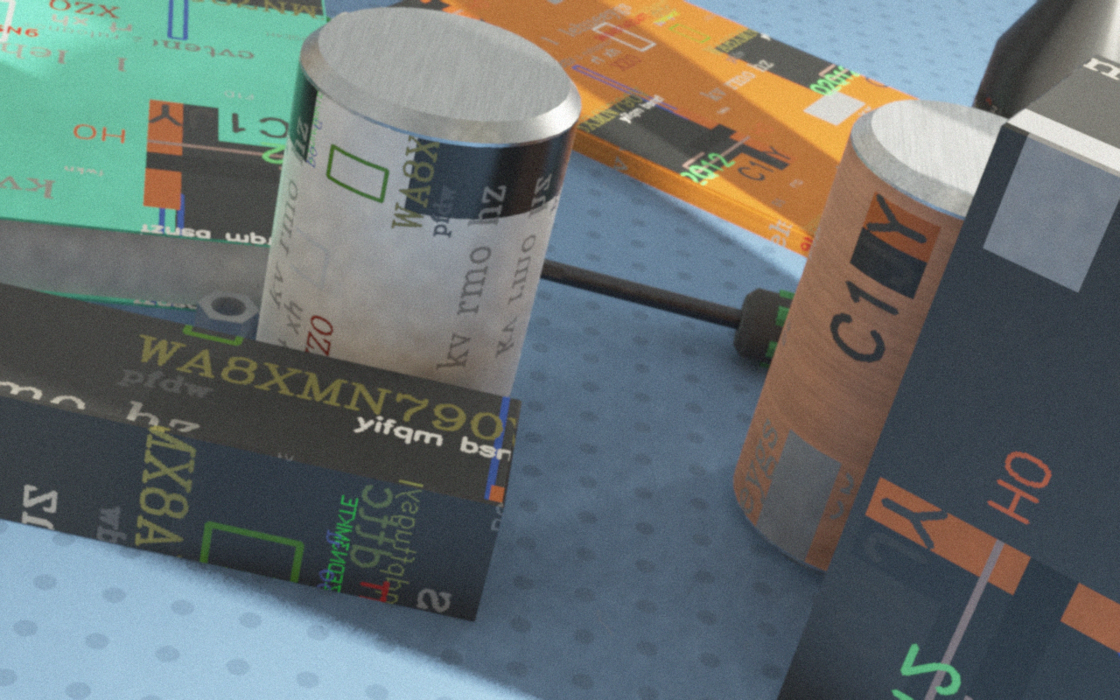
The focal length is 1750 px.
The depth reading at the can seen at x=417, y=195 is 17.0 inches.
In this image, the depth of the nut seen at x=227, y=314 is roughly 20.8 inches.
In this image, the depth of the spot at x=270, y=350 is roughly 17.8 inches.
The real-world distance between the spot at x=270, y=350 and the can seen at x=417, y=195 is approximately 2.3 inches.
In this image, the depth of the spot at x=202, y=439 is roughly 16.4 inches.
